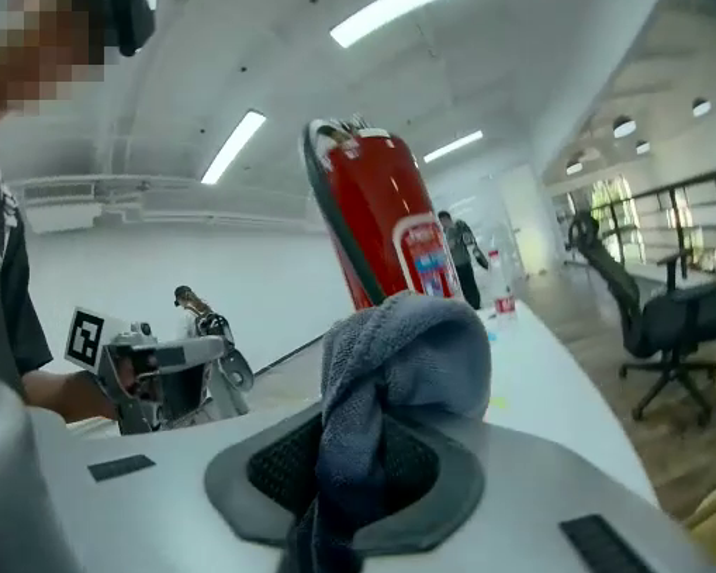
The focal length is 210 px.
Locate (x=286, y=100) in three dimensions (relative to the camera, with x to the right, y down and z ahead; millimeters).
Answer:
(-967, -2593, 2319)

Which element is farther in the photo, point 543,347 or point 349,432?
point 543,347

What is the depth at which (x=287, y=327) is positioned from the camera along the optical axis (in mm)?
4136

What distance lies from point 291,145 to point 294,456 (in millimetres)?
4258

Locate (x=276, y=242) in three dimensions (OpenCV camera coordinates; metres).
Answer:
(-1.763, -0.955, 4.373)

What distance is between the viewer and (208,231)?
3190 millimetres

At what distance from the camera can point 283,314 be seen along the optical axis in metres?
4.134

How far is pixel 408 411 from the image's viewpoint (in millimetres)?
81

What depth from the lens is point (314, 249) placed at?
5244mm

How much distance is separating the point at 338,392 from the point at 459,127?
541.5 cm

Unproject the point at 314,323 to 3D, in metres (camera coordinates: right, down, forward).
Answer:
(-0.997, 0.837, 4.737)

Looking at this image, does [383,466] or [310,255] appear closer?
[383,466]

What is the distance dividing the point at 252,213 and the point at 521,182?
5.626 m

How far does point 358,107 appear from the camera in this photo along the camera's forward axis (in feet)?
9.588

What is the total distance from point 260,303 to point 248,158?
263.4cm

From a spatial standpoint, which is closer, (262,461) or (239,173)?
(262,461)

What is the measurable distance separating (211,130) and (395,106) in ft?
9.808

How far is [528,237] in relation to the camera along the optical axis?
3884mm

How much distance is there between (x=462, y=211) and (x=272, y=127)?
163.87 inches

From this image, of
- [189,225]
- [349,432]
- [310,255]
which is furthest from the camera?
[310,255]

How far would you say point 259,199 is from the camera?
12.524 feet

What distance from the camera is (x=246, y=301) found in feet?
11.637

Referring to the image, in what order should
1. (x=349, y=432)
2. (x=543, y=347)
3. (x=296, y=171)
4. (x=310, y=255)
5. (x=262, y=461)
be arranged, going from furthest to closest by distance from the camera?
(x=310, y=255) > (x=296, y=171) > (x=543, y=347) > (x=349, y=432) > (x=262, y=461)
